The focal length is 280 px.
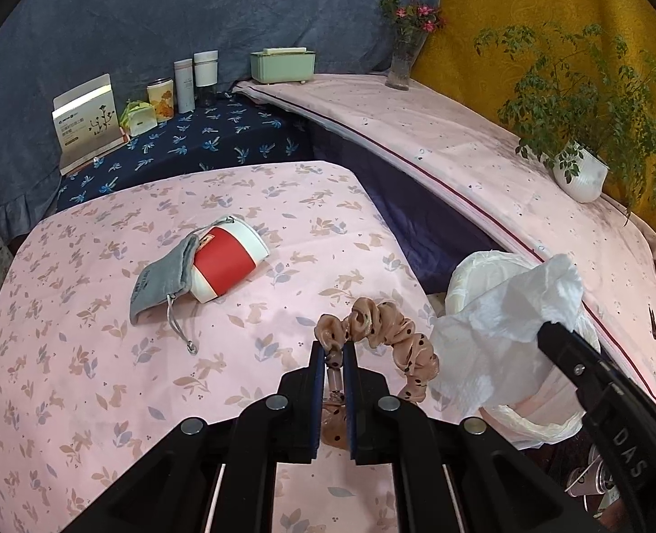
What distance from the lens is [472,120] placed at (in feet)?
2.47

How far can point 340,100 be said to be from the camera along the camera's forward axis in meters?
0.66

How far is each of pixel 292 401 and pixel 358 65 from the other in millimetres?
1285

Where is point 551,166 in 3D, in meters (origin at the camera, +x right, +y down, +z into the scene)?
(0.559, -0.259, 0.500)

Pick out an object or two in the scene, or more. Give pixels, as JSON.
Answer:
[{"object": "blue-grey cloth", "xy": [105, 23]}, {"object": "pink rabbit-print cover", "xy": [83, 344]}, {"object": "mustard-yellow cloth", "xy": [490, 14]}]

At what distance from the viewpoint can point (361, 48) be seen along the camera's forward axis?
902mm

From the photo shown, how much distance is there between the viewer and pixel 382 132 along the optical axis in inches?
19.26

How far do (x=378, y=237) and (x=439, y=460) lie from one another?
301 mm

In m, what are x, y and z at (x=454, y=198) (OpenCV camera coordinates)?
(0.202, -0.110, 0.404)

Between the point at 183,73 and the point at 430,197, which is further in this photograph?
the point at 183,73

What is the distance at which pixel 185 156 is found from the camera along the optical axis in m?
0.55

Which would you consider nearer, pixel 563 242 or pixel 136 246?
pixel 136 246

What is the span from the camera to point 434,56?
844 millimetres

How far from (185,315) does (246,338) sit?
0.229 feet

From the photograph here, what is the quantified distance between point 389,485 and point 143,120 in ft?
3.15

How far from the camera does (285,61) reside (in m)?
0.69

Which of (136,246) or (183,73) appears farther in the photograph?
(183,73)

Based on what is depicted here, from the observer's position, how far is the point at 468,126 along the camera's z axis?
673 millimetres
